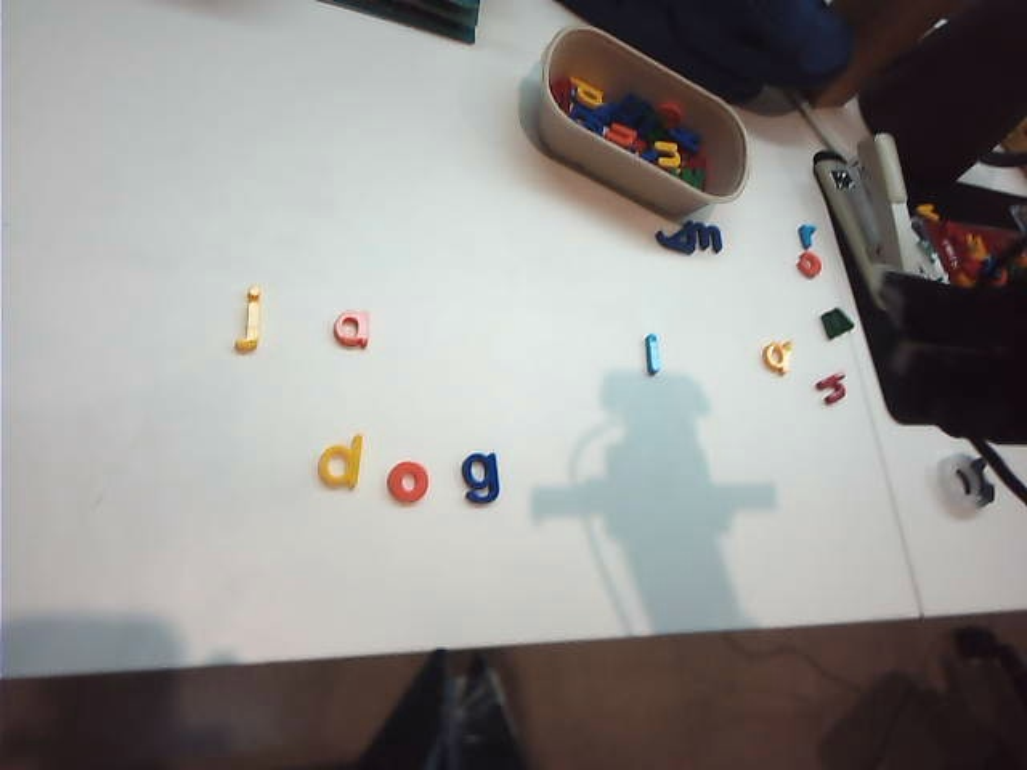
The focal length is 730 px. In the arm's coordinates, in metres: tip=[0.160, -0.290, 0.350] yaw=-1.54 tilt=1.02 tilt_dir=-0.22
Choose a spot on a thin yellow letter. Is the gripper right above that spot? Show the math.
Thin yellow letter: pixel (251, 320)
Going straight down, the gripper lands at: (208, 737)
Offset right in the image ≈ -0.042 m (as if seen from straight overhead; perspective puts the point's pixel right of the landing spot)
Offset up in the image ≈ 0.221 m
Image right, in the arm's axes = (cos(yaw), sin(yaw)) = (cos(-1.54), sin(-1.54)) = (0.031, -1.000)
Image up, in the arm's axes = (-sin(yaw), cos(yaw)) = (1.000, 0.031)
Move = offset right × image right + offset up × image up = -0.042 × (0.031, -1.000) + 0.221 × (1.000, 0.031) = (0.220, 0.049) m
New position = tip + move = (0.160, -0.290) + (0.220, 0.049) = (0.380, -0.241) m
Distance to move = √(0.220² + 0.049²) = 0.225 m
Lined up (within 0.02 m)? 0.225 ≥ 0.02, so no
